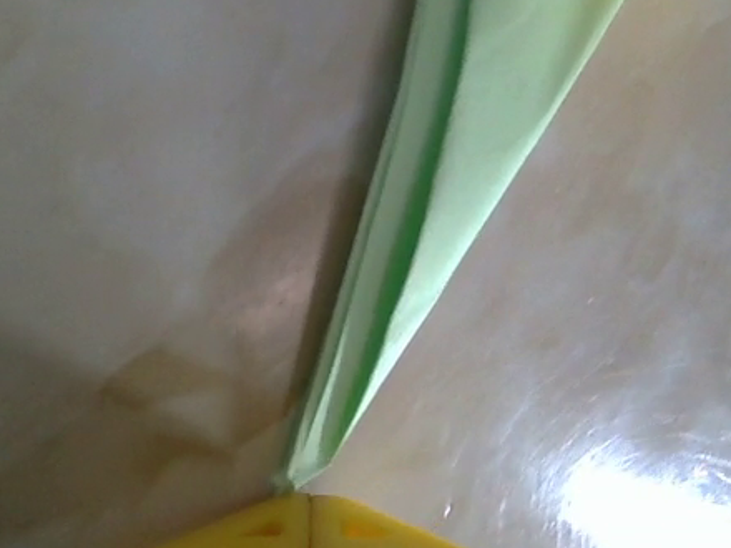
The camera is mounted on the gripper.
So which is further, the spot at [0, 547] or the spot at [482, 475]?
the spot at [482, 475]
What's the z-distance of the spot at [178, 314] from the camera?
approx. 7.2 centimeters
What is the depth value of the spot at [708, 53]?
approx. 11.6 centimeters
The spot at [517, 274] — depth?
approx. 10.4 centimeters
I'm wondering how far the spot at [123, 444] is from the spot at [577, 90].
approx. 8.0 centimeters
